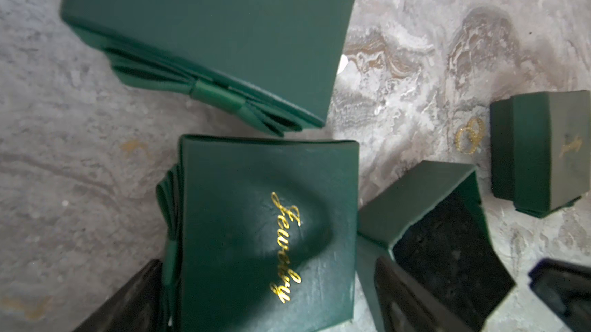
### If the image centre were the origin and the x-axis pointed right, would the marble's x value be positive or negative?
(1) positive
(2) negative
(1)

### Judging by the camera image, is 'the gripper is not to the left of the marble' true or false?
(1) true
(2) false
(2)

